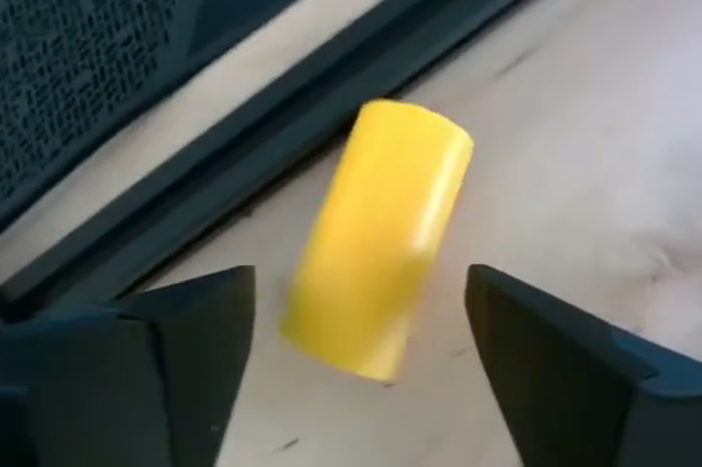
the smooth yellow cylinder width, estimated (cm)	2.9
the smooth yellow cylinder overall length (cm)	6.1
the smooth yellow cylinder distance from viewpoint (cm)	10.8
